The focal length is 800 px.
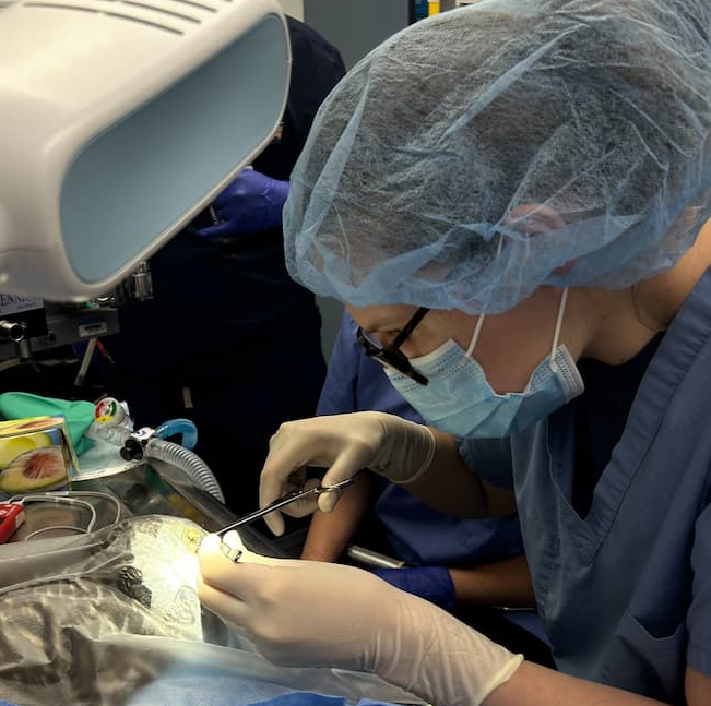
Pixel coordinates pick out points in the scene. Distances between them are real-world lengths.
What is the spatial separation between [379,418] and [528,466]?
12.6 inches

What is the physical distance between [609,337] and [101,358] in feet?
7.07

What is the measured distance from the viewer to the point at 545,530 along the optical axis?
1.11 m

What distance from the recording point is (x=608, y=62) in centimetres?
75

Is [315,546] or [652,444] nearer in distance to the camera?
[652,444]

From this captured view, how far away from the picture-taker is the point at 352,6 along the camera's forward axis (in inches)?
127

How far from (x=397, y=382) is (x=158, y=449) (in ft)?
1.88

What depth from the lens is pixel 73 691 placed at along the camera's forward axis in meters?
0.76

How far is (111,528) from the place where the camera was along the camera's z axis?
1.00m

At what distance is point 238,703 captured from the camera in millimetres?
780

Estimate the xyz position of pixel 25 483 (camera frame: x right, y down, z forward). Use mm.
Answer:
(-521, 207, 1262)

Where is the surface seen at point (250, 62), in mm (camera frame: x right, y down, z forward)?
(-60, -165, 459)

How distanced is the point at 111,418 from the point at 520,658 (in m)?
0.95

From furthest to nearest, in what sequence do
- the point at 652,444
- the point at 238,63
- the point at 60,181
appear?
the point at 652,444 > the point at 238,63 > the point at 60,181

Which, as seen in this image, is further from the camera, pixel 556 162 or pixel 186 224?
pixel 556 162

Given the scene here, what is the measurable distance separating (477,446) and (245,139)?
3.26 feet

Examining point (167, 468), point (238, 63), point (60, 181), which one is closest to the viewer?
point (60, 181)

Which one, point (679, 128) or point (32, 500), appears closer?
point (679, 128)

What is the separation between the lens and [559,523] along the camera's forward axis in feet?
3.46

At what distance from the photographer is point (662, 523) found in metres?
0.90

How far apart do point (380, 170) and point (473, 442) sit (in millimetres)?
716

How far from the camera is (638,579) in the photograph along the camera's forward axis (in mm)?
938

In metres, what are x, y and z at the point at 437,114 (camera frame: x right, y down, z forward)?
(0.08, -0.23, 0.76)
